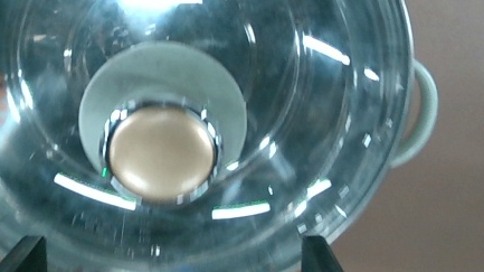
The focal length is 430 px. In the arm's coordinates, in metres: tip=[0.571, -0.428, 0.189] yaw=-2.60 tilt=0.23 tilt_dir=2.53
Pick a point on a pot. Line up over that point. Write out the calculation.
Pot: pixel (160, 67)
Spot straight below the gripper: (166, 88)
Gap right in the picture ≈ -0.002 m
Gap up in the picture ≈ 0.066 m
Picture right, in the arm's axes = (cos(yaw), sin(yaw)) = (cos(-2.60), sin(-2.60)) = (-0.857, -0.516)
Picture up, in the arm's axes = (-sin(yaw), cos(yaw)) = (0.516, -0.857)
Move = gap right × picture right + gap up × picture up = -0.002 × (-0.857, -0.516) + 0.066 × (0.516, -0.857) = (0.036, -0.056) m
New position = tip + move = (0.571, -0.428) + (0.036, -0.056) = (0.607, -0.484) m
Distance to move = √(0.036² + (-0.056)²) = 0.067 m
Lined up before the move (within 0.02 m)? 0.067 ≥ 0.02, so no
